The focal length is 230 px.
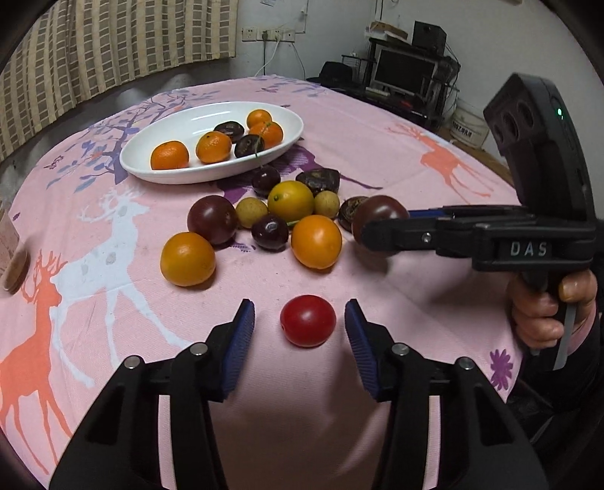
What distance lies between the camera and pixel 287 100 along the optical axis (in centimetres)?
46.1

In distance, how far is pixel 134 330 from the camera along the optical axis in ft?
0.398

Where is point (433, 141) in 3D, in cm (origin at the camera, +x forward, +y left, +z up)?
(37.2, -26.9, 21.4)

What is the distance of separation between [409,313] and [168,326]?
162mm

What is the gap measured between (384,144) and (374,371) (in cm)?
34.9

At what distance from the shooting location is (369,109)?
1.470 ft

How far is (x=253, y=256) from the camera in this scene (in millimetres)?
171

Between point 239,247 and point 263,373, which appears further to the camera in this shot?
point 239,247

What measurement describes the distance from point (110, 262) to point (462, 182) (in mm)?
443

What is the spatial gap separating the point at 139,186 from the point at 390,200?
10.50 inches

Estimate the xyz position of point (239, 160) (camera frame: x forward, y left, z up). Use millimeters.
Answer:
(199, 55, 81)

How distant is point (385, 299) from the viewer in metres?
0.151

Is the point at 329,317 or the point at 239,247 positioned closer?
the point at 329,317

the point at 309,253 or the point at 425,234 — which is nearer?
the point at 425,234

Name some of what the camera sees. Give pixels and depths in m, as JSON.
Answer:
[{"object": "small red tomato", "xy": [308, 320], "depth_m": 0.116}, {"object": "white oval plate", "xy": [168, 176], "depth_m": 0.189}, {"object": "TV stand", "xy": [394, 98], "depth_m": 0.958}, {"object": "yellow fruit", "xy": [290, 200], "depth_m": 0.172}]

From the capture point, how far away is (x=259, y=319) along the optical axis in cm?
13.9

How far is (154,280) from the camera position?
0.149m

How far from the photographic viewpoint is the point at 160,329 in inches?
4.96
